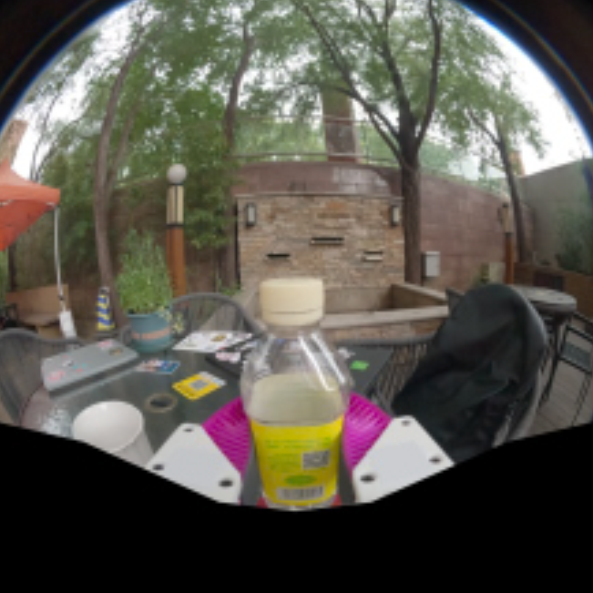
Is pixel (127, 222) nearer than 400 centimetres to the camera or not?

Yes

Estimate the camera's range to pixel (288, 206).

Roughly 332 centimetres

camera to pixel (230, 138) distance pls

Roughly 291 centimetres

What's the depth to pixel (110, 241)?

Roughly 278 centimetres

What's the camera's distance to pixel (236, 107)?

Roughly 290 centimetres

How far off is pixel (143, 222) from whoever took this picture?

Roughly 282 centimetres

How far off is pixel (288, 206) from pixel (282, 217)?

Roughly 18 centimetres

